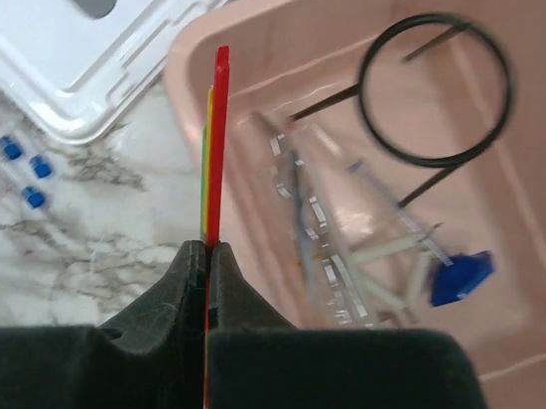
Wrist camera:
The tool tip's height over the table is 0.206m.
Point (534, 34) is 0.112m above the table.
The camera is 0.354m above the table.
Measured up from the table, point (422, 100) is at 0.000m.
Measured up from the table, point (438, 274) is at 0.023m.
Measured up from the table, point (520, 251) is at 0.023m.
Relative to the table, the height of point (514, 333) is 0.018m.
